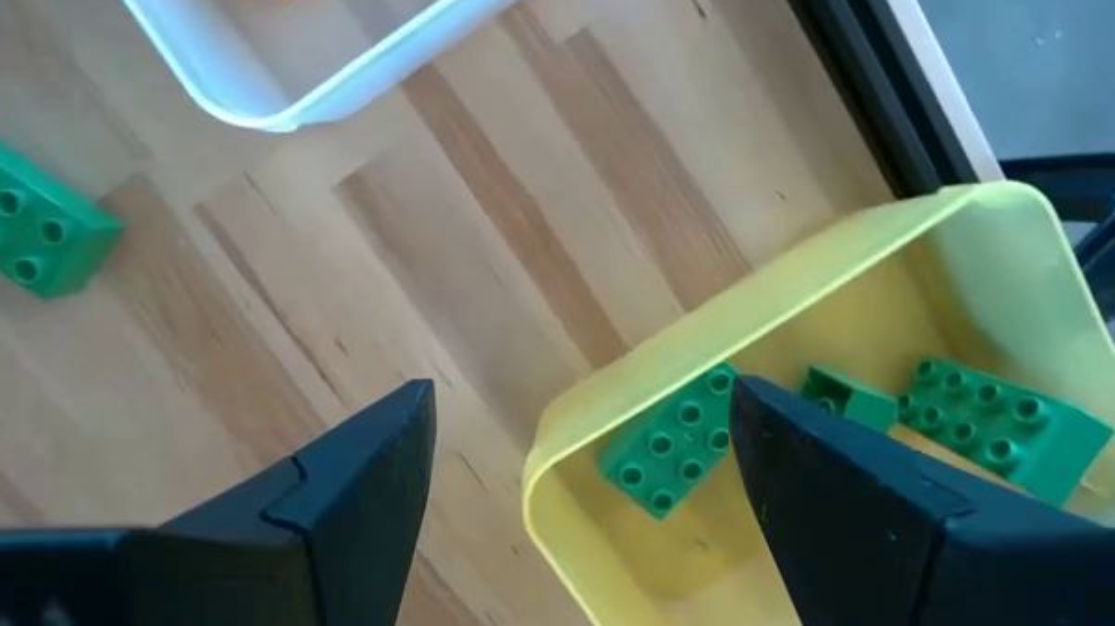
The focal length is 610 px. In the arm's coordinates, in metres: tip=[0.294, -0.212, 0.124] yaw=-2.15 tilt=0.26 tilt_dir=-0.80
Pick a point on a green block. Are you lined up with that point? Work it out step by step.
Green block: pixel (10, 205)
Spot straight below the gripper: (540, 308)
Gap right in the image ≈ -0.179 m
Gap up in the image ≈ 0.040 m
Image right, in the arm's axes = (cos(yaw), sin(yaw)) = (cos(-2.15), sin(-2.15)) = (-0.547, -0.837)
Image up, in the arm's axes = (-sin(yaw), cos(yaw)) = (0.837, -0.547)
Move = gap right · image right + gap up · image up = -0.179 · (-0.547, -0.837) + 0.040 · (0.837, -0.547) = (0.131, 0.128) m
Goal = tip + move = (0.294, -0.212) + (0.131, 0.128) = (0.425, -0.084) m
Length of the move = √(0.131² + 0.128²) = 0.183 m
Lined up (within 0.02 m)? 0.183 ≥ 0.02, so no
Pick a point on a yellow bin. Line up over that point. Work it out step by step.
Yellow bin: pixel (716, 543)
Spot straight below the gripper: (540, 308)
Gap right in the image ≈ 0.078 m
Gap up in the image ≈ -0.104 m
Image right, in the arm's axes = (cos(yaw), sin(yaw)) = (cos(-2.15), sin(-2.15)) = (-0.547, -0.837)
Image up, in the arm's axes = (-sin(yaw), cos(yaw)) = (0.837, -0.547)
Move = gap right · image right + gap up · image up = 0.078 · (-0.547, -0.837) + (-0.104) · (0.837, -0.547) = (-0.130, -0.008) m
Goal = tip + move = (0.294, -0.212) + (-0.130, -0.008) = (0.164, -0.220) m
Length of the move = √((-0.130)² + (-0.008)²) = 0.130 m
Already lined up (within 0.02 m)? 0.130 ≥ 0.02, so no
